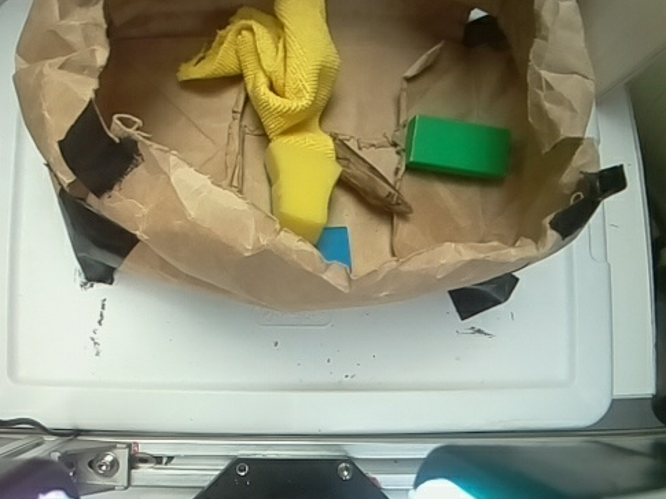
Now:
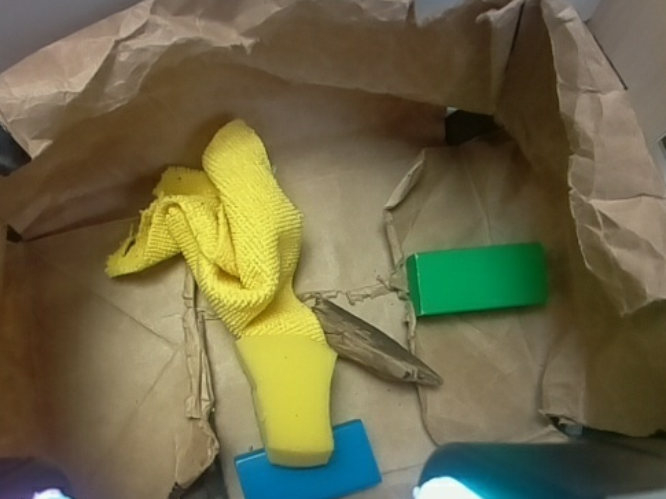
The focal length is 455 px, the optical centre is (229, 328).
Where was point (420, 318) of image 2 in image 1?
[408, 166]
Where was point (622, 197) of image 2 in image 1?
[561, 72]
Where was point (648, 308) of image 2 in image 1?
[561, 144]
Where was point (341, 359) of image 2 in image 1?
[342, 182]
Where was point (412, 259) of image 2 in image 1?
[413, 119]
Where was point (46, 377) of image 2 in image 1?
hidden
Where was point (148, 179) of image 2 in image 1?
[225, 12]
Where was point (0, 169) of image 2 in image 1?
out of view
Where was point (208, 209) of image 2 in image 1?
[272, 37]
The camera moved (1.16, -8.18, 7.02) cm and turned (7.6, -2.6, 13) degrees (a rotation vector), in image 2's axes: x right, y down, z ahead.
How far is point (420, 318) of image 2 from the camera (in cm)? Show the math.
Same point in image 1: (408, 166)
Lens distortion: small
Without the rotation = (408, 166) rotated by (-7.6, 2.6, -13) degrees = (390, 192)
Parallax in y = 192 − 318 = -126 px
Pixels from centre = 192 − 328 = -136 px
Depth = (focal length × move down − pixels from centre × move ahead) ÷ parallax = (455 × (-8.18) − (-136) × 7.02) ÷ (-126) = (-3721.9 − (-954.72)) ÷ (-126) = -2767.18 ÷ (-126) = 22.0 cm
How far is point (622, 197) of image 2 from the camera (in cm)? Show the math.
Same point in image 1: (561, 72)
Lens distortion: too large to triangulate
Depth ≈ 12.6 cm
